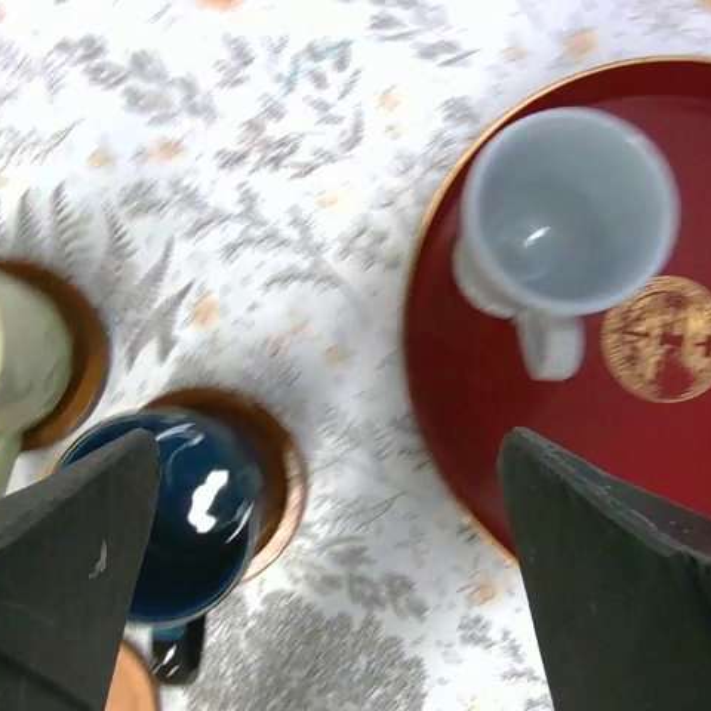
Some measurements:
> If the image were displayed upside down on a monitor, which of the navy mug at (x=206, y=525) or the pale blue-white cup at (x=568, y=193) would a viewer see further down the screen?
the pale blue-white cup
> To approach the pale blue-white cup at (x=568, y=193) from the side facing the navy mug at (x=206, y=525), do I come in from the left or right, in the camera view?
left
> After turning the image a quarter turn counterclockwise, would the navy mug at (x=206, y=525) sit above or below the pale blue-white cup at (x=568, y=193)?
below
